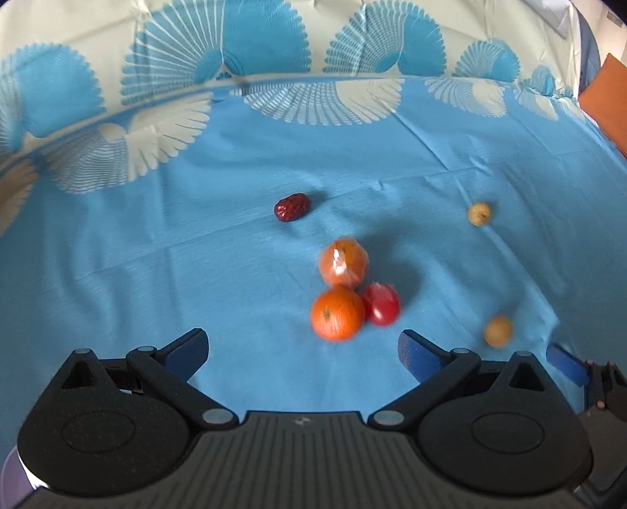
Question: What is the true 3D distance from the blue cloth at x=195, y=243 to the dark red date at x=292, y=207? Answer in a sentence.
Answer: The distance from the blue cloth at x=195, y=243 to the dark red date at x=292, y=207 is 8.9 centimeters.

Question: What is the true 3D distance from the surface at x=215, y=253 to the surface at x=107, y=239? Answer in a sentence.
Answer: The distance from the surface at x=215, y=253 to the surface at x=107, y=239 is 11.9 centimeters.

Question: What is the true 3D distance from the surface at x=459, y=207 to the surface at x=122, y=331? Answer in a sentence.
Answer: The distance from the surface at x=459, y=207 to the surface at x=122, y=331 is 33.9 centimeters.

Question: What is the true 3D distance from the surface at x=256, y=153 to the surface at x=185, y=398? Answer in a sentence.
Answer: The distance from the surface at x=256, y=153 to the surface at x=185, y=398 is 27.9 centimeters.

Question: From the camera, how far is the surface at x=256, y=153? Answer in a sentence.
Answer: The estimated depth of the surface at x=256, y=153 from the camera is 29.9 centimeters.

